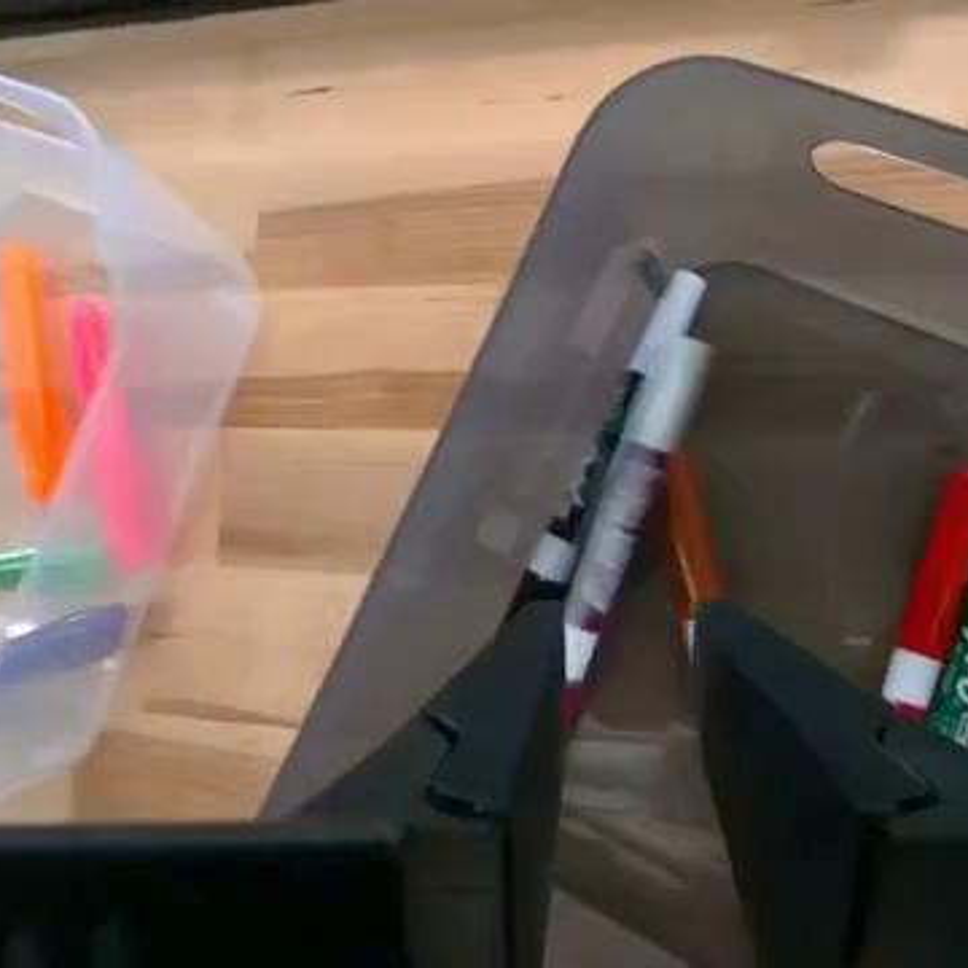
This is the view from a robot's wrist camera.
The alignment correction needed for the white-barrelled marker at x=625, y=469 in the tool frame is 0.9 cm to the right and 2.1 cm down.
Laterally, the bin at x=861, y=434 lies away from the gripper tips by 7.0 cm to the right.
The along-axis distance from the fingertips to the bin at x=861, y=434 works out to 11.9 cm.
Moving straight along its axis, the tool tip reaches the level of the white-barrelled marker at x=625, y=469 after 12.0 cm.
